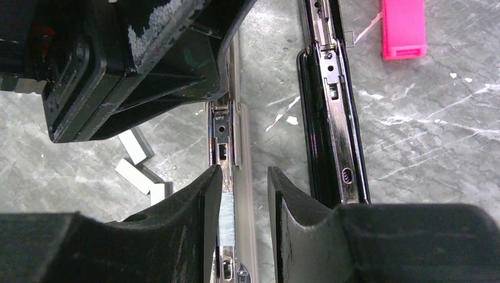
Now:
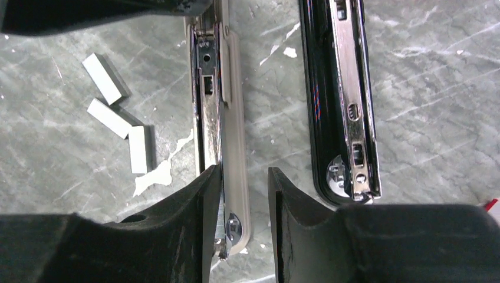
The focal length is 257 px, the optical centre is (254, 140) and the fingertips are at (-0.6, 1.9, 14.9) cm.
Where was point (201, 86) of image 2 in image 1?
[216, 153]
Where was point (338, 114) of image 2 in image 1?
[334, 174]
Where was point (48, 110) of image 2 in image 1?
[80, 167]
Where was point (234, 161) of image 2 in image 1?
[244, 214]
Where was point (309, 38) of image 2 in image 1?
[308, 110]
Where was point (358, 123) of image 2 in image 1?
[352, 185]
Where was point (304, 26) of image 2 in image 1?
[303, 100]
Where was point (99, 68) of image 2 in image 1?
[128, 133]
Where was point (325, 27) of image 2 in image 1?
[321, 105]
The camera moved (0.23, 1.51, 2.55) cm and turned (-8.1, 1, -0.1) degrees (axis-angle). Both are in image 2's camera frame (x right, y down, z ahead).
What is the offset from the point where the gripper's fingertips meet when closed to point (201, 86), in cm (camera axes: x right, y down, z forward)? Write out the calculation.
Same point in image 1: (216, 153)
Lens distortion: small
Corrected for the turn = (216, 153) rotated by (8.1, -1, 0.1) degrees = (211, 117)
Disparity in y = 117 - 86 = 31 px
Pixels from centre = 117 - 140 = -23 px
Depth = (focal length × move down - pixels from centre × move ahead) / disparity = (257 × 1.51 - (-23) × 2.55) / 31 = (388.07 - (-58.65)) / 31 = 446.72 / 31 = 14.4 cm
Right of the camera = (x - centre x) × depth / focal length = (201 - 254) × 14.4 / 257 = -3.0 cm
Down from the camera = (y - centre y) × depth / focal length = (86 - 140) × 14.4 / 257 = -3.0 cm
Offset = (right, down, depth) - fingertips = (-3.0, -3.0, 14.4) - (-0.6, 1.9, 14.9) = (-2.4, -4.9, -0.5) cm
Between the fingers? no
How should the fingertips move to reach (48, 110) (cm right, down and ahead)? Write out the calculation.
Same point in image 1: (80, 167)
Lens distortion: small
Corrected for the turn = (80, 167) rotated by (8.1, -1, 0.1) degrees = (74, 130)
Disparity in x = 74 - 48 = 26 px
Pixels from centre = 74 - 254 = -180 px
Depth = (focal length × move right - pixels from centre × move ahead) / disparity = (257 × 0.23 - (-180) × 2.55) / 26 = (59.11 - (-459)) / 26 = 518.11 / 26 = 19.9 cm
Right of the camera ≈ -16.3 cm
Down from the camera ≈ -2.3 cm
Offset = (right, down, depth) - fingertips = (-16.3, -2.3, 19.9) - (-0.6, 1.9, 14.9) = (-15.7, -4.2, 5.0) cm
Between the fingers? no
